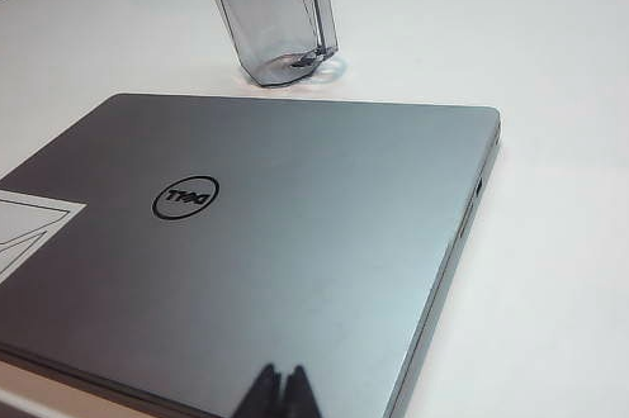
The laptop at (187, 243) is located 21.6 cm from the end effector's fingertips.
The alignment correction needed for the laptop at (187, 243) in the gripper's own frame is 7.4 cm to the left and 11.0 cm down.
